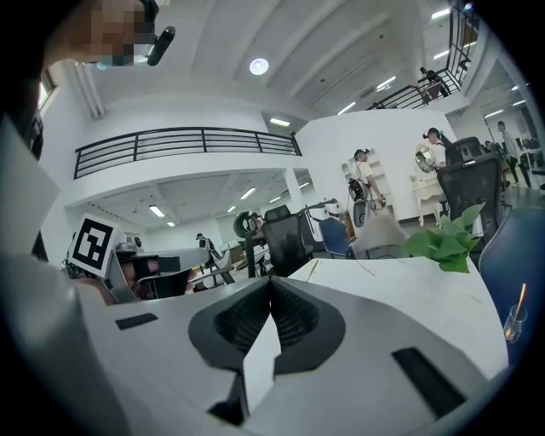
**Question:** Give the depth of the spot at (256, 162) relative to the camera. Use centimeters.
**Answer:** That's 295.2 centimeters.

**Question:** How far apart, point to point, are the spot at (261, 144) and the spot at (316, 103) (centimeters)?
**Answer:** Roughly 437.5 centimeters in a straight line.

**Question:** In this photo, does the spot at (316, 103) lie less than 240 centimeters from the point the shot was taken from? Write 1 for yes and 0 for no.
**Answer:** 0

